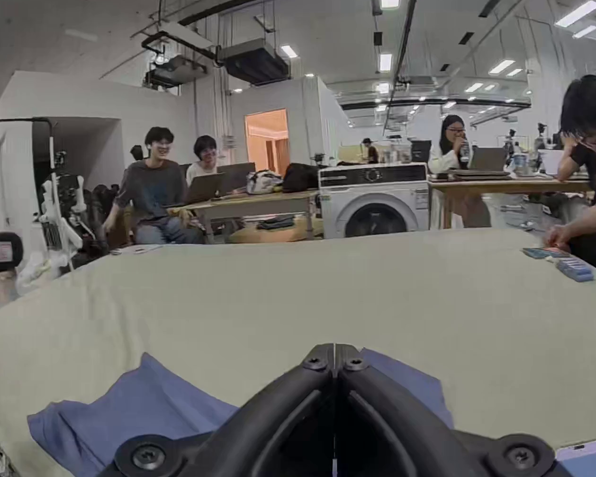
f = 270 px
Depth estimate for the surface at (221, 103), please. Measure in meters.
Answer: Seen from the camera, the surface at (221, 103) lies at a depth of 5.982 m.
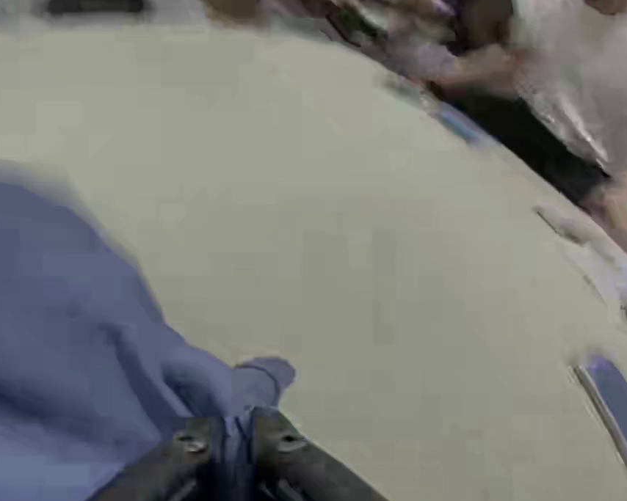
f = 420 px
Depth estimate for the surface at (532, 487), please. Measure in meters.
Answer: Seen from the camera, the surface at (532, 487) lies at a depth of 0.221 m.
